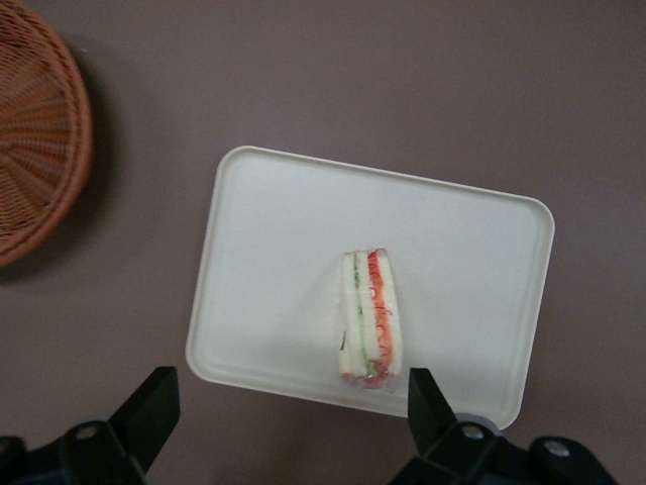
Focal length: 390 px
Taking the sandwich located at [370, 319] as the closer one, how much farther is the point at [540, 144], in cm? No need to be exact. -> 6 cm
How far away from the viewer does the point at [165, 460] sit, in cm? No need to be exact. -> 45 cm
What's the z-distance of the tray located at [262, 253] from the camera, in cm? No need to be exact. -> 44 cm
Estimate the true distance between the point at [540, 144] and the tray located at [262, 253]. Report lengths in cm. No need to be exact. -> 34 cm
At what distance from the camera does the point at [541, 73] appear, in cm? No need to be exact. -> 44 cm
